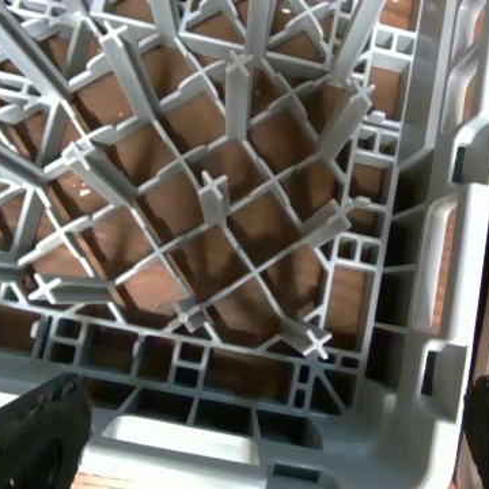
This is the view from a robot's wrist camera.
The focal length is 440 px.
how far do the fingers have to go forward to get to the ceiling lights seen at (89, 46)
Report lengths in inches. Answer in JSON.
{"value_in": null}
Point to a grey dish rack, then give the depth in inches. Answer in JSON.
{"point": [241, 272], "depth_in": 10.3}
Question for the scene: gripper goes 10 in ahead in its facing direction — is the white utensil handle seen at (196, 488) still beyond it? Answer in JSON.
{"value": null}
